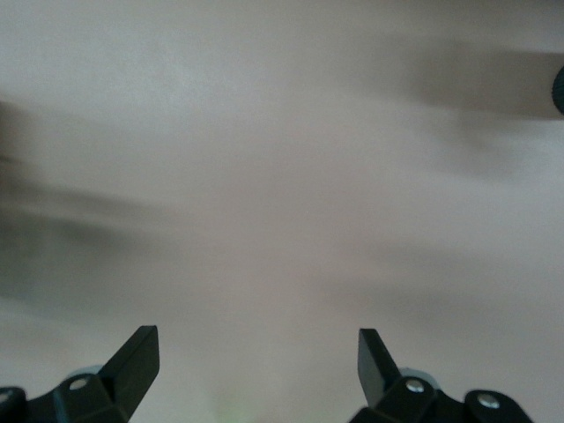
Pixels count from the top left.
### Where along the depth axis is point (x=251, y=185), counting from the camera? Reply in plain English.
The depth is 576 mm.

### Where along the depth axis is point (x=372, y=88), counting from the camera? Reply in plain English.
The depth is 536 mm.

### Where along the depth axis is point (x=406, y=362), counting from the camera? Reply in plain English.
The depth is 621 mm.

### Where along the depth axis is point (x=460, y=32), counting from the camera? Reply in plain English.
The depth is 512 mm.

